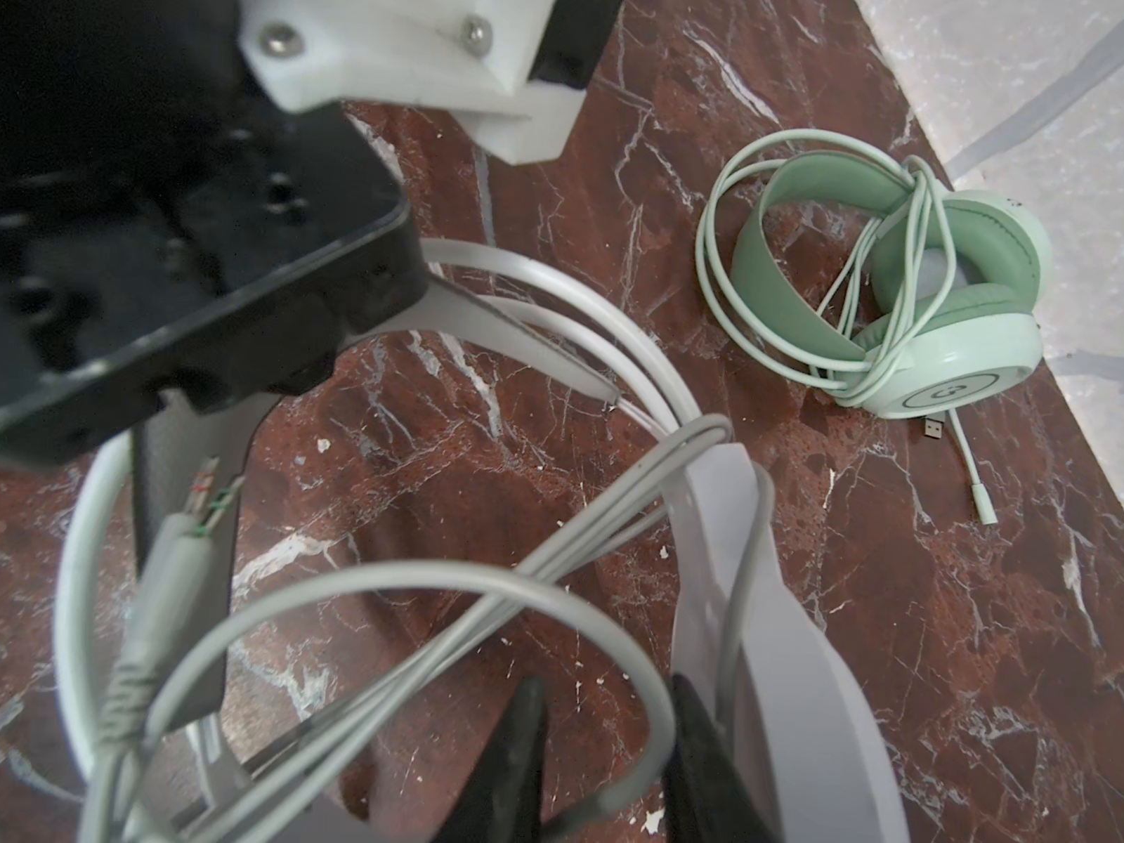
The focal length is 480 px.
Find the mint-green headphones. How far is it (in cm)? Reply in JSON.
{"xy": [955, 343], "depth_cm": 26.4}
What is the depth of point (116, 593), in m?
0.20
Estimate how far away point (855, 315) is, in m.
0.36
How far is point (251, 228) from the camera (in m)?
0.07
